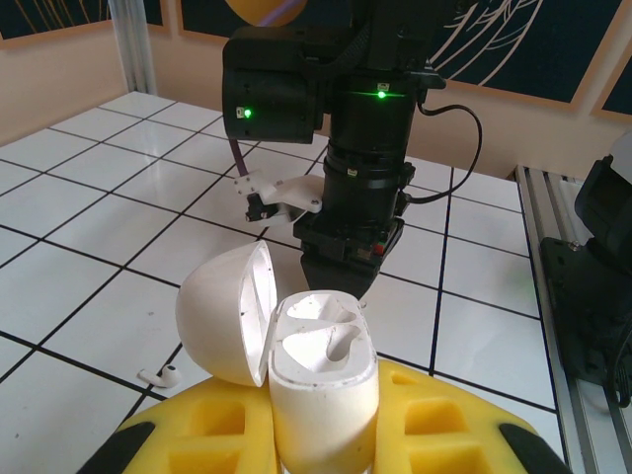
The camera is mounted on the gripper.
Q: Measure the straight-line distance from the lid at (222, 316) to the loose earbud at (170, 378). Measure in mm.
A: About 260 mm apart.
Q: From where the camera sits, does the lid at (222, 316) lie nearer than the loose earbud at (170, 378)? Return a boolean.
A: true
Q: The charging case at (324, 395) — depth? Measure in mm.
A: Looks like 63 mm.
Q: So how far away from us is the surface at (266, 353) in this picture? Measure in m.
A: 0.074 m from the camera.
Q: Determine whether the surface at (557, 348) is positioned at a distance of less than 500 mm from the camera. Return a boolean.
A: true
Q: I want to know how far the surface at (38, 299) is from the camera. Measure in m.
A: It's roughly 0.338 m from the lens.
